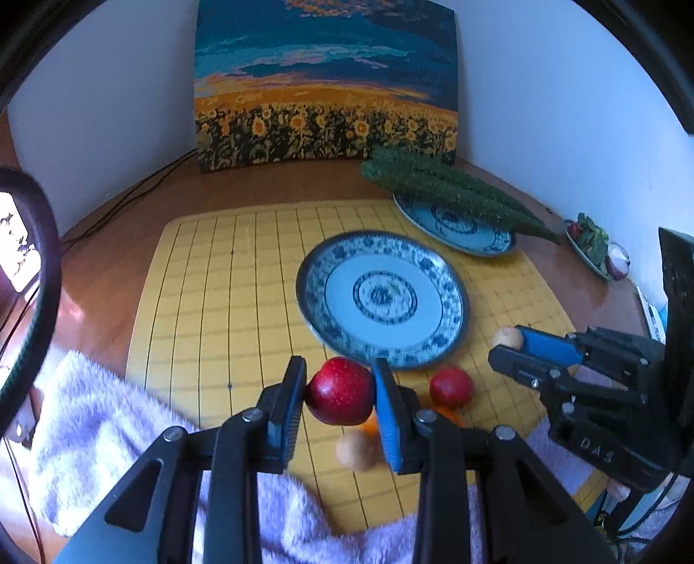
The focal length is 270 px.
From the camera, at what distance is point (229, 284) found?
22.1 centimetres

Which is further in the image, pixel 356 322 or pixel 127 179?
pixel 127 179

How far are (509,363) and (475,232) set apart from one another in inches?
8.80

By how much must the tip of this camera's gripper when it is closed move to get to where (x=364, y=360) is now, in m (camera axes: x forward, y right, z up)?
(0.044, 0.019, -0.009)

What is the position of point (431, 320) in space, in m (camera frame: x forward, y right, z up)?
(0.211, 0.080, -0.021)

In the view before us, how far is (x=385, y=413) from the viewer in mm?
90

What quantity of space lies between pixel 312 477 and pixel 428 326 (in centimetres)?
14.4

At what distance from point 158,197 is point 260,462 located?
0.40m

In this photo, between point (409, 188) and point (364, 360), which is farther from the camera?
point (409, 188)

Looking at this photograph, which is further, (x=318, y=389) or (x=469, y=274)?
(x=469, y=274)

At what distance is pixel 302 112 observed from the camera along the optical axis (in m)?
0.35

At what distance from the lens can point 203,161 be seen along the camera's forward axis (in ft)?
1.14

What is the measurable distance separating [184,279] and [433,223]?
0.28 m

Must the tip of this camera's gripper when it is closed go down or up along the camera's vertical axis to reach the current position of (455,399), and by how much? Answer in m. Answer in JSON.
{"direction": "down", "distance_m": 0.032}

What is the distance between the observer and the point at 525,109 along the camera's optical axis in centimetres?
34.3

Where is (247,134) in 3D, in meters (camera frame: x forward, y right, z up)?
(0.347, -0.139, 0.254)

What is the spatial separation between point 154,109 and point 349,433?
52.0cm

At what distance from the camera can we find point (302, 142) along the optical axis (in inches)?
14.98

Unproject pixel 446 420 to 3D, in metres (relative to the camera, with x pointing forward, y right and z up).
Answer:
(0.074, 0.036, -0.040)

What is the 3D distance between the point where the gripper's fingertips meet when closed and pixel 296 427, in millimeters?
49

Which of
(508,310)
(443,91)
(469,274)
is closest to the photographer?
(508,310)

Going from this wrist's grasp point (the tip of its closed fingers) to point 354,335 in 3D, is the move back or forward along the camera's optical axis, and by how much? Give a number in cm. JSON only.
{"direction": "forward", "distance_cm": 6.5}

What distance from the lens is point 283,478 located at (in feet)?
0.41

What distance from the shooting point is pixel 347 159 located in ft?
1.37

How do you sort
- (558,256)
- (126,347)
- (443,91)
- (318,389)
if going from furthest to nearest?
(443,91), (558,256), (126,347), (318,389)

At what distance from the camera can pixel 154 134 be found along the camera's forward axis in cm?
31.4

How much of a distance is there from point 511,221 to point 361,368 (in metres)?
0.30
